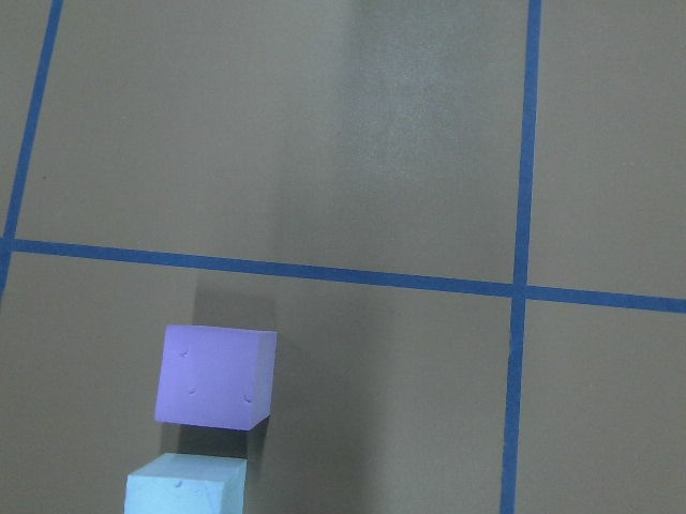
<question>Tell me the distance between the purple block near (213, 377) and the spot at (123, 178). In mm, please. Use a full sentence.</question>
<answer>The actual distance between the purple block near (213, 377) and the spot at (123, 178) is close to 188 mm.</answer>
<question>Let me know the depth of the spot at (255, 237). In mm, please. Use a full sentence.</question>
<answer>The distance between the camera and the spot at (255, 237) comes out to 380 mm.</answer>
<question>Is the purple block near (213, 377) located more distant from the camera compared to the spot at (109, 397)? True or false?</question>
<answer>false</answer>
<question>What's the depth of the spot at (123, 178) in this frame? In mm, please. Use a full sentence.</question>
<answer>Looking through the camera, the spot at (123, 178) is about 394 mm away.</answer>
<question>Depth reading at the spot at (181, 449)? In mm, please. Use a full sentence.</question>
<answer>The range from the camera to the spot at (181, 449) is 362 mm.</answer>
